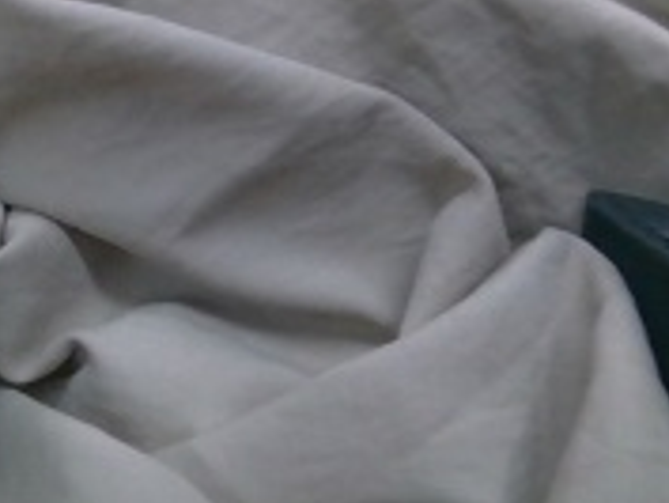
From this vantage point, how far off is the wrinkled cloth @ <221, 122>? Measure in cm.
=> 9.3 cm
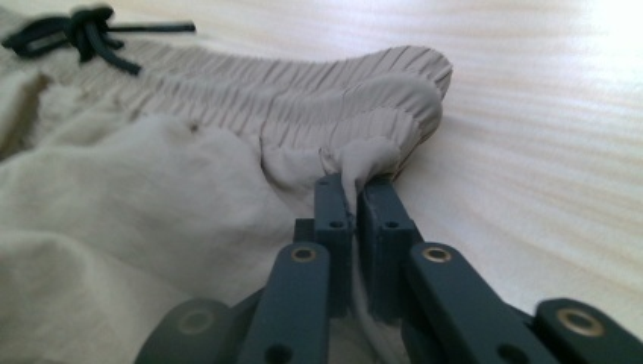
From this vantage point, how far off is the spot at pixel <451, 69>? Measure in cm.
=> 12.6 cm
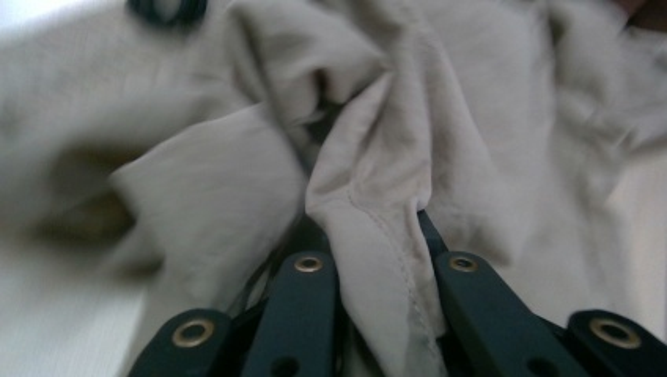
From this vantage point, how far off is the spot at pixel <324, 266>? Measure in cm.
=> 7.1 cm
